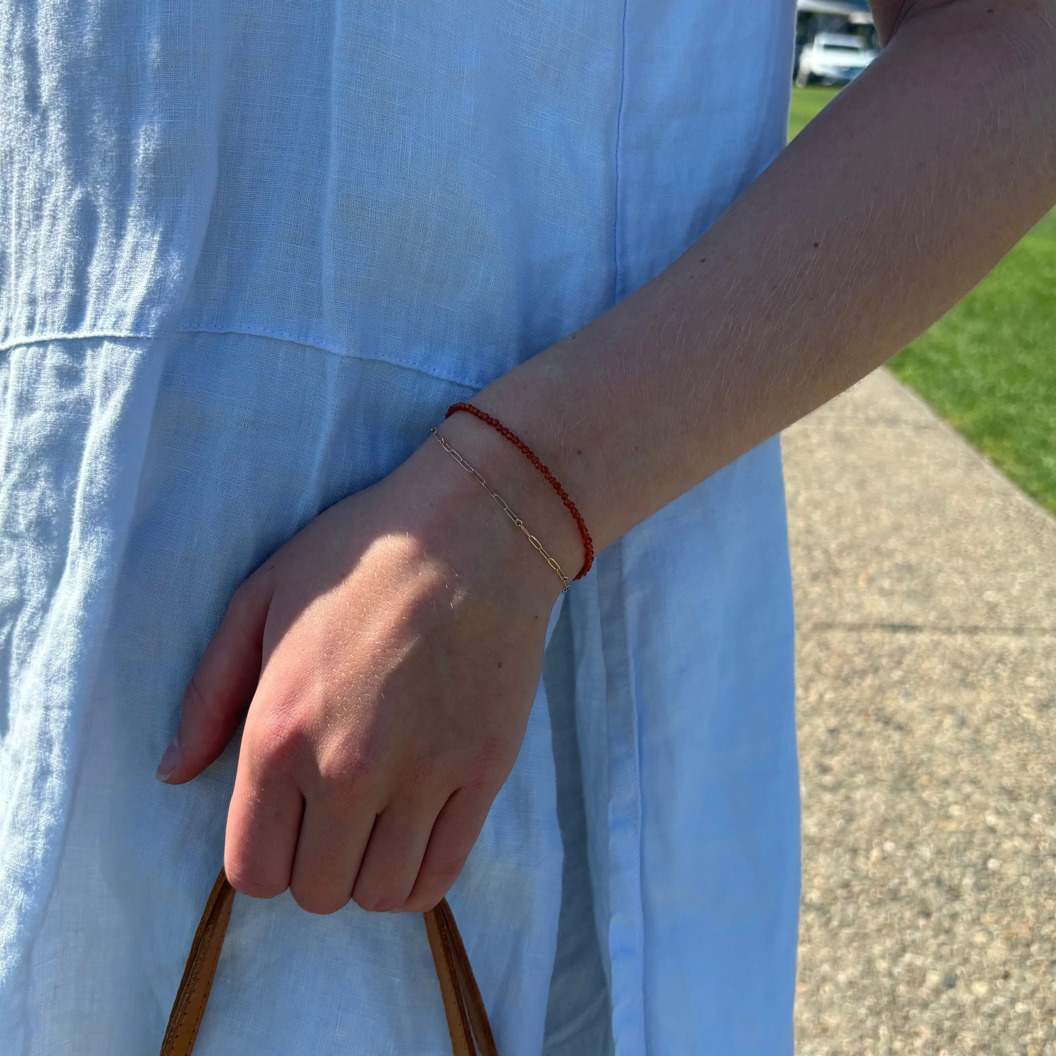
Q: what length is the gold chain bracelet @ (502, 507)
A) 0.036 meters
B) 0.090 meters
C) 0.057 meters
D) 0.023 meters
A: C
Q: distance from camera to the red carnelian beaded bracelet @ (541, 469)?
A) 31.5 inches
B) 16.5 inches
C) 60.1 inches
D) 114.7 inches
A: B
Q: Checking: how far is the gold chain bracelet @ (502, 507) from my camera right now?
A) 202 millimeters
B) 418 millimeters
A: B
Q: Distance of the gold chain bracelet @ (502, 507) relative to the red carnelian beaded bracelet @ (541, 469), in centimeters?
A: 1.5 centimeters.
